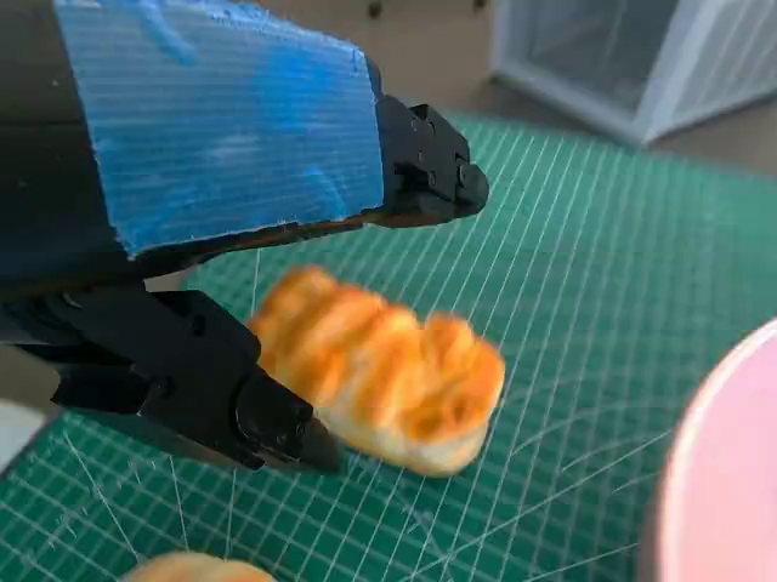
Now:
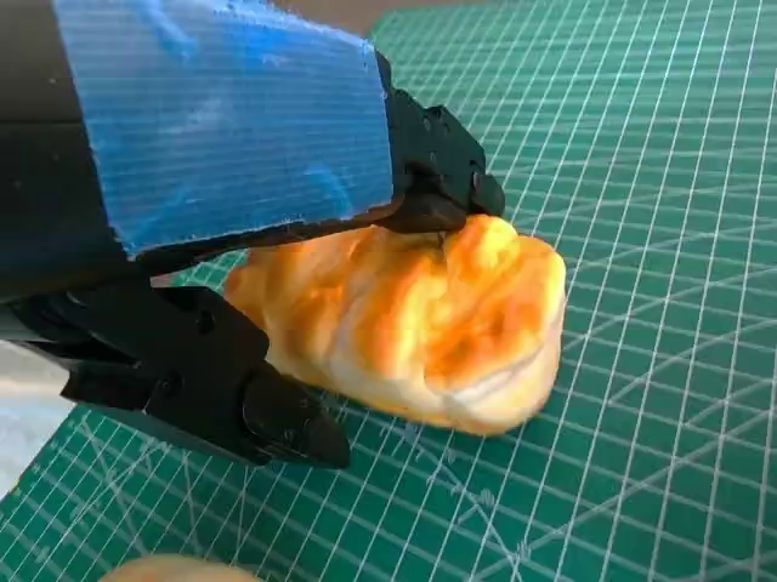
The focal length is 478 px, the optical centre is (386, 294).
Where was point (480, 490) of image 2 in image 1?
[422, 510]
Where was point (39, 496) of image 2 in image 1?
[19, 503]
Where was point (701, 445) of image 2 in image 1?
[569, 485]
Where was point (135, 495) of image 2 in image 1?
[124, 505]
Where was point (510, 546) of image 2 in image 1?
[443, 550]
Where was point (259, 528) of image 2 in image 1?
[245, 535]
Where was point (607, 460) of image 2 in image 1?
[510, 492]
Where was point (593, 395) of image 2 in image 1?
[503, 447]
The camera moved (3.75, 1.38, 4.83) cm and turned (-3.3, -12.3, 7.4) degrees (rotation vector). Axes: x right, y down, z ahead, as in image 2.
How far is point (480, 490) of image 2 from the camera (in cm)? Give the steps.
In image 1: (422, 510)
Lens distortion: small
Corrected for the turn = (422, 510) rotated by (3.3, 12.3, -7.4) degrees = (553, 473)
Parallax in x = 553 - 480 = 73 px
Pixels from centre = 553 - 386 = 167 px
Depth = (focal length * move right - pixels from centre * move ahead) / parallax = (478 * 3.75 - 167 * 4.83) / 73 = (1792.5 - 806.61) / 73 = 985.89 / 73 = 13.5 cm
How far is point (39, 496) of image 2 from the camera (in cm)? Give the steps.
In image 1: (19, 503)
Lens distortion: small
Corrected for the turn = (19, 503) rotated by (3.3, 12.3, -7.4) degrees = (190, 482)
Parallax in x = 190 - 39 = 151 px
Pixels from centre = 190 - 386 = -196 px
Depth = (focal length * move right - pixels from centre * move ahead) / parallax = (478 * 3.75 - (-196) * 4.83) / 151 = (1792.5 - (-946.68)) / 151 = 2739.18 / 151 = 18.1 cm
